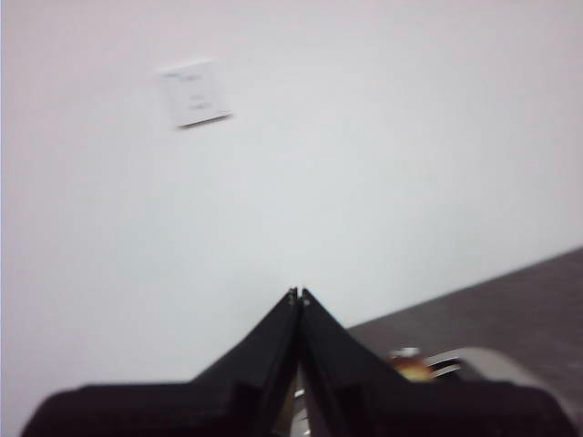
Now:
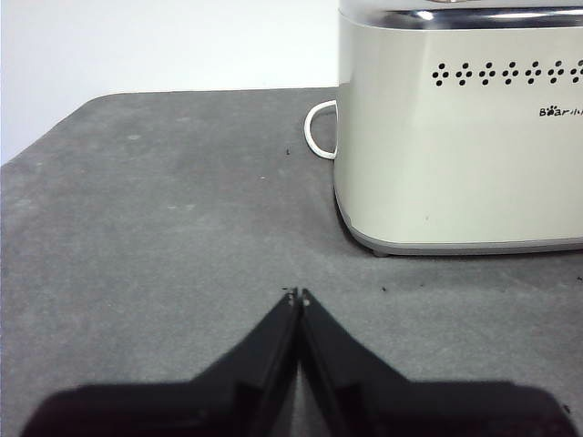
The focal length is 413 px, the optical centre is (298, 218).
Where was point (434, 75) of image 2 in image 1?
out of view
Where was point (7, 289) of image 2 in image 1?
out of view
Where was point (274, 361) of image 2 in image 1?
on the gripper
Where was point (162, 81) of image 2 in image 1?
hidden
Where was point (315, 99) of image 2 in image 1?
hidden
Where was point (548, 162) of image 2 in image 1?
out of view
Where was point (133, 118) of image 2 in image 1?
out of view
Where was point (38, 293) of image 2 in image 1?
out of view
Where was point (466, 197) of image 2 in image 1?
out of view
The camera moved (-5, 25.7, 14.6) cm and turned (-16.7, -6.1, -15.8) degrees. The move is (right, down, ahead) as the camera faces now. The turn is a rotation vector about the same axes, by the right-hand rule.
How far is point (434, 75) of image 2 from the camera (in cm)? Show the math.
Match in image 1: out of view, so can't triangulate
Depth ≈ 23.9 cm
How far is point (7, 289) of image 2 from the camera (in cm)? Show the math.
Match in image 1: out of view, so can't triangulate
Depth ≈ 31.6 cm
